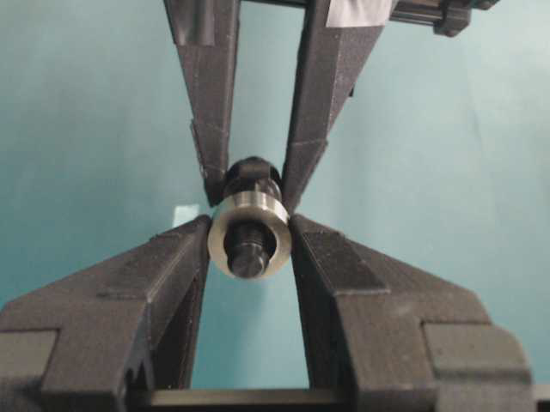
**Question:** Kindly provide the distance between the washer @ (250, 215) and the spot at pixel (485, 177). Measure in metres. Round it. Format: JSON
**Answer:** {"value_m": 0.25}

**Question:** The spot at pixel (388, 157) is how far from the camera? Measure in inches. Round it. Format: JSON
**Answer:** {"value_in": 14}

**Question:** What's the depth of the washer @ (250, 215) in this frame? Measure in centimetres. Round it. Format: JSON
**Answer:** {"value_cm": 16}

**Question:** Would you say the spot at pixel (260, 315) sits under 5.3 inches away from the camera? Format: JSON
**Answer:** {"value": false}

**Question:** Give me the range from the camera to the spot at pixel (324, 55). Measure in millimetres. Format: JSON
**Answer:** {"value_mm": 170}

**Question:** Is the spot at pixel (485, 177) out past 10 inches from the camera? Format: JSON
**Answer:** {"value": true}

